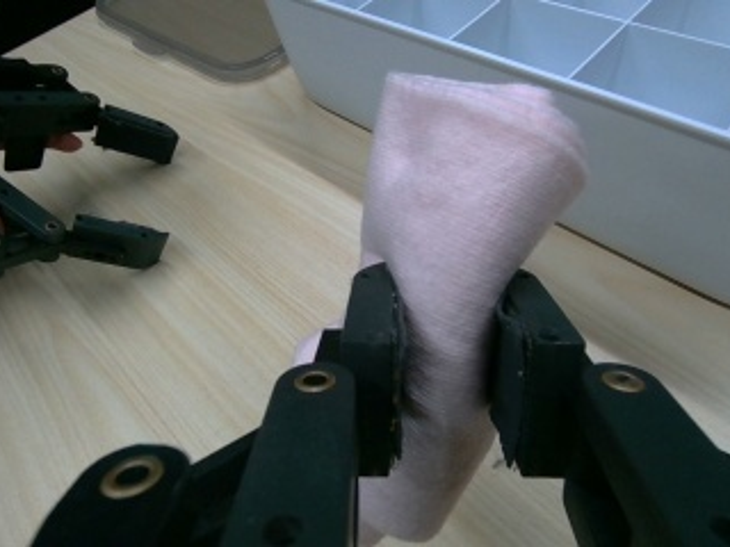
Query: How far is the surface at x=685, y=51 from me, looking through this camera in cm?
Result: ~19.6 centimetres.
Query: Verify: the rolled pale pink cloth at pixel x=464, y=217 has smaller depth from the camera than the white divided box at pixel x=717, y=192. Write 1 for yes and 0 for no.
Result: 1
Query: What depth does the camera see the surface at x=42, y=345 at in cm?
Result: ~24.2 centimetres.
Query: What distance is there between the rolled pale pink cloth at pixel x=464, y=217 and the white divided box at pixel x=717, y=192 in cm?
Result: ~11.3 centimetres.
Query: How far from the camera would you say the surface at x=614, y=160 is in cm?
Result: ~16.5 centimetres.
